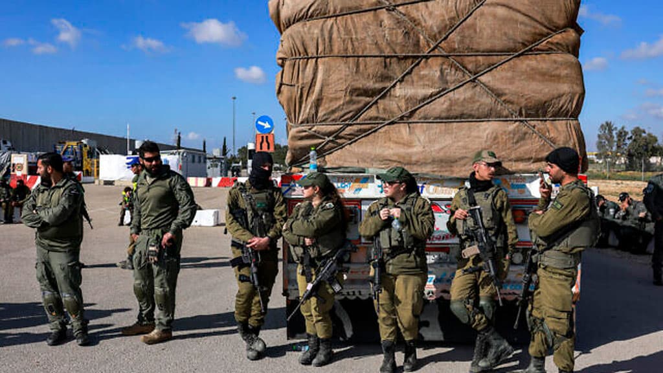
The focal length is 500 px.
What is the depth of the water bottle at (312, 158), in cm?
498.4
